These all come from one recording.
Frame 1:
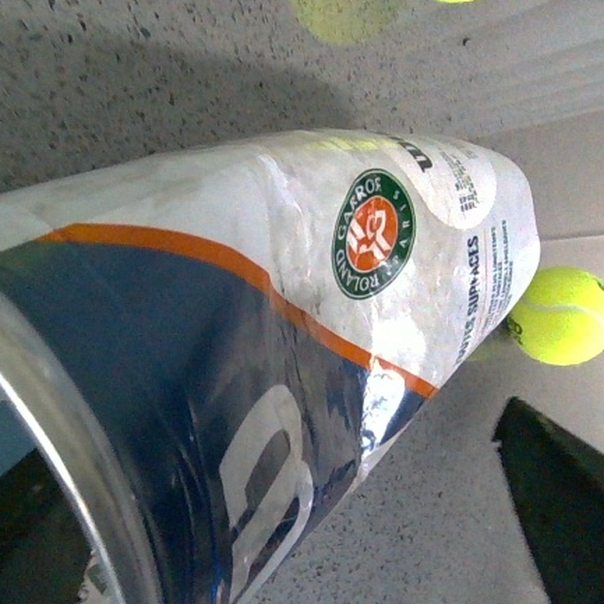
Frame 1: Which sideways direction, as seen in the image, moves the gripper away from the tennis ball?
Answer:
left
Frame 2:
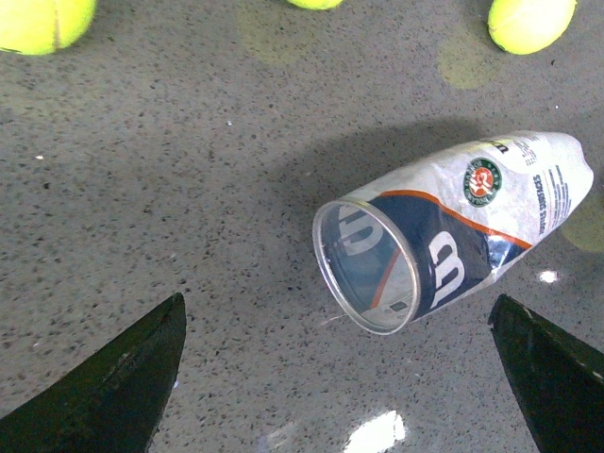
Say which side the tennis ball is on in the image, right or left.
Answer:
right
